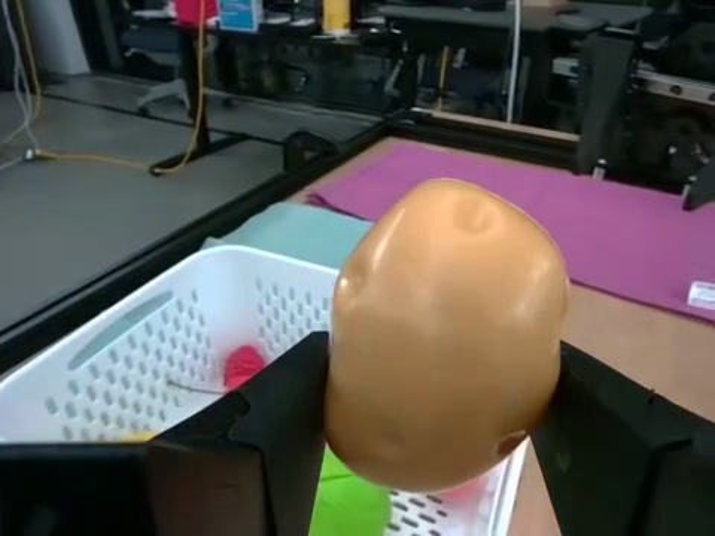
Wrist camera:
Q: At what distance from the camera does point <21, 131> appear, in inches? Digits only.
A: 139.1
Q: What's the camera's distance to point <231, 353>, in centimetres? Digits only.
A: 30.5
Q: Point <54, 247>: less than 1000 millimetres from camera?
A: No.
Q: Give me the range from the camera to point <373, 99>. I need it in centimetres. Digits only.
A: 358.7
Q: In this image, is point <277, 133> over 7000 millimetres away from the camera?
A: No.
